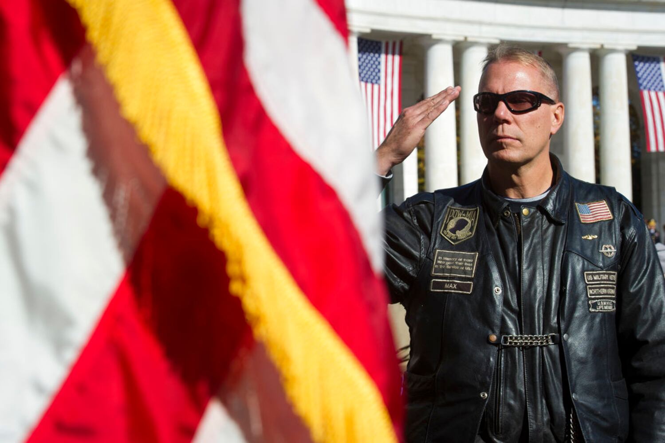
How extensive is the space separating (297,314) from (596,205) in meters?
2.65

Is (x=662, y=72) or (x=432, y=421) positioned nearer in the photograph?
(x=432, y=421)

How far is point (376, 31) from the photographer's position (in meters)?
31.1

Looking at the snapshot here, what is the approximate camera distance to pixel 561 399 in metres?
3.62

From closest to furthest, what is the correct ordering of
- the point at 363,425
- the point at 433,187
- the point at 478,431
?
1. the point at 363,425
2. the point at 478,431
3. the point at 433,187

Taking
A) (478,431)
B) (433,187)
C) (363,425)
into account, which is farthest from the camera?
(433,187)

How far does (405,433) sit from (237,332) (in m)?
2.16

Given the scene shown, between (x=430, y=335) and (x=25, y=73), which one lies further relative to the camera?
(x=430, y=335)

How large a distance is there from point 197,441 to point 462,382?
2044 mm

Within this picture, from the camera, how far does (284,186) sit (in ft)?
6.30

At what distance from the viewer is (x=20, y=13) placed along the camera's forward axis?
178 centimetres

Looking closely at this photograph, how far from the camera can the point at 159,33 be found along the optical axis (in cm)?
181

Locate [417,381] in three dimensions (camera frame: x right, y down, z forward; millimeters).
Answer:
(424, 799, 3865)

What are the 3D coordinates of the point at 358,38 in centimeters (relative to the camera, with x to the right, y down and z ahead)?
(100, -714, 3020)

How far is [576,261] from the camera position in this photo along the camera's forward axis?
3.80 meters

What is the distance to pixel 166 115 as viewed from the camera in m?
1.77

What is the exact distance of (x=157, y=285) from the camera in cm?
189

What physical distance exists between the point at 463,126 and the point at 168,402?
101ft

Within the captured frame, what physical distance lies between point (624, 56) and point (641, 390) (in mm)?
33652

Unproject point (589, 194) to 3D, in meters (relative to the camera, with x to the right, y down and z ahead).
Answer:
(1.35, -0.14, 4.08)

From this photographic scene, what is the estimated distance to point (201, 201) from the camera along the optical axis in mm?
1741

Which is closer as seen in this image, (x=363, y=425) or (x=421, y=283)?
(x=363, y=425)

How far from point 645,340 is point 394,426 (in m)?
2.29
